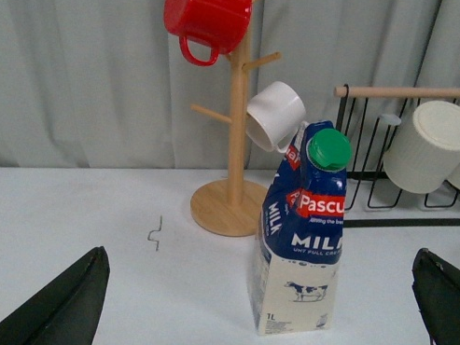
Suppose the red mug and the cup swapped positions. From the camera's view, which side of the cup would the red mug sit on, right or left?
Answer: right
Which has fewer pixel columns between it and the image's right edge: the red mug or the cup?
Answer: the cup
